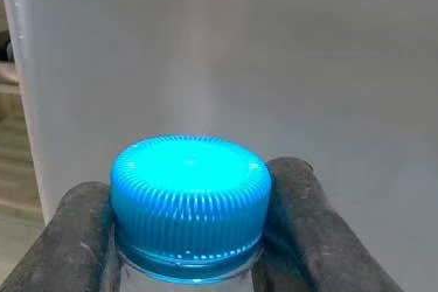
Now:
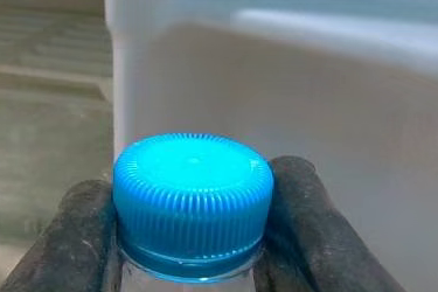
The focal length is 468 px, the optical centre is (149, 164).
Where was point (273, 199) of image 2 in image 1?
on the gripper
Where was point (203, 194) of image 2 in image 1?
moved
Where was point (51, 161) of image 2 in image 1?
hidden
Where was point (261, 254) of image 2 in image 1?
on the gripper
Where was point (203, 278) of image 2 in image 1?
moved
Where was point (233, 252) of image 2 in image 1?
on the gripper
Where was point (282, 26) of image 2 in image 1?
out of view
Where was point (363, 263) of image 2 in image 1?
on the gripper
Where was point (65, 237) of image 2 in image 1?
on the gripper
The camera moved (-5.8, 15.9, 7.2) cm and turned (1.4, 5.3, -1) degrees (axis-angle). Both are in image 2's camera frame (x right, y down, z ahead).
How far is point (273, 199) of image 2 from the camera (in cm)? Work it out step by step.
Match in image 1: it moves with the camera, so can't triangulate
Estimated depth ≈ 8.3 cm
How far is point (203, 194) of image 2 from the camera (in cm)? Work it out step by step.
Match in image 1: it moved, so can't triangulate
Estimated depth ≈ 7.5 cm
